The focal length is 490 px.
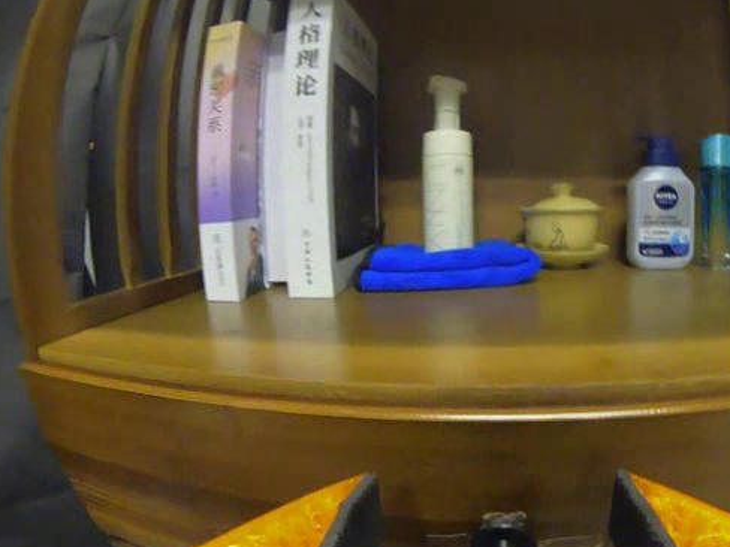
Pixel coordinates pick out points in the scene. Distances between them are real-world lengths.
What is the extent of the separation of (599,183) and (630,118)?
0.090 meters

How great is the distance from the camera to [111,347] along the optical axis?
24.8 cm

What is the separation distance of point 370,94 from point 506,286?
255 millimetres

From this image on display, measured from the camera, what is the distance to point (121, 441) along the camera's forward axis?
21.7 cm

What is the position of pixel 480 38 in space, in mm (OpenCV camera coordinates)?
(108, -295, 467)

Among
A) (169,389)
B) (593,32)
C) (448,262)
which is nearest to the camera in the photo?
(169,389)

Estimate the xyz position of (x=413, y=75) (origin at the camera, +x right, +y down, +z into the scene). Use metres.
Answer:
(0.040, -0.245, 0.491)

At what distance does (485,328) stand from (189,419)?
0.512ft

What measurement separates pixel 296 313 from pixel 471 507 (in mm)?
176

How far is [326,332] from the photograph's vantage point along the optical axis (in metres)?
0.260

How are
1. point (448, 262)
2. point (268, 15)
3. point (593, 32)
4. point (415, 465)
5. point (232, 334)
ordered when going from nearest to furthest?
point (415, 465)
point (232, 334)
point (448, 262)
point (593, 32)
point (268, 15)

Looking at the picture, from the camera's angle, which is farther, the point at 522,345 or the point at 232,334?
the point at 232,334

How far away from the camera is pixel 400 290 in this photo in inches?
13.73

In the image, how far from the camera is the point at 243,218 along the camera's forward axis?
0.360m

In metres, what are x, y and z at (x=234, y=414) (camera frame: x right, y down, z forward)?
(-0.057, 0.064, 0.191)

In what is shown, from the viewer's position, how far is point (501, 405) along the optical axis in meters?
0.169

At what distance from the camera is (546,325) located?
0.245 meters

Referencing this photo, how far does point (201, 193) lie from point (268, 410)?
220 mm

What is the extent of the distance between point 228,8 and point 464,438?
49.2 centimetres

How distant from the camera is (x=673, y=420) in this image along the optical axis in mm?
144

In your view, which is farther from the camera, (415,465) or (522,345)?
(522,345)

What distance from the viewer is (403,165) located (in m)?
0.505
